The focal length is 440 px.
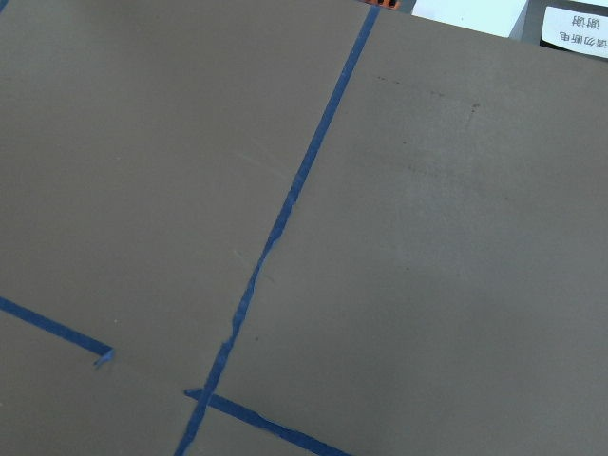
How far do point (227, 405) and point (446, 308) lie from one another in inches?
7.62

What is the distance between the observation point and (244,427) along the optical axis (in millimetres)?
345

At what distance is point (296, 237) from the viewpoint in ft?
1.266

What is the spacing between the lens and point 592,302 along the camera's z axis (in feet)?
1.148

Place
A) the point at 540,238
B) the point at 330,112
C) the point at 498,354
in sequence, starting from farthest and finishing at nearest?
the point at 330,112, the point at 540,238, the point at 498,354

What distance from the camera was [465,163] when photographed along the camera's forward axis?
392mm

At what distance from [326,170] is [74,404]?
0.291 metres

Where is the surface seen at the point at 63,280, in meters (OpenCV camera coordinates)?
(-0.217, 0.049, 0.394)

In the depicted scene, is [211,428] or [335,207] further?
[335,207]

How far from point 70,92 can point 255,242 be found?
0.841ft

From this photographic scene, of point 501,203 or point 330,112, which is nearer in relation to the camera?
point 501,203

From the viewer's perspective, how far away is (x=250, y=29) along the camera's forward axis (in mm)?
453

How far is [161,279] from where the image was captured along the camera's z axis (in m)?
0.386

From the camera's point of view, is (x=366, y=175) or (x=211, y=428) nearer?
(x=211, y=428)

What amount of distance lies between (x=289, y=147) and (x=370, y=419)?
243 millimetres

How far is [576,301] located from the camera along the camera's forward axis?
0.351m

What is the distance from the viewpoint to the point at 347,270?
37.4 centimetres

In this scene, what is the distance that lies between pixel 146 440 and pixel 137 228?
7.03 inches

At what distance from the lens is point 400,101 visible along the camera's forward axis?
16.32 inches

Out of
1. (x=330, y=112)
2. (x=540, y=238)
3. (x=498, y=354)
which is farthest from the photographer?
(x=330, y=112)

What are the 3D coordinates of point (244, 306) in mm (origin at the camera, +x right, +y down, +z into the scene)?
(-51, 68, 373)

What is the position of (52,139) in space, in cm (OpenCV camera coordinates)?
(-25.2, -8.7, 43.7)

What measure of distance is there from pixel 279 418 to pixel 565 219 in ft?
0.943
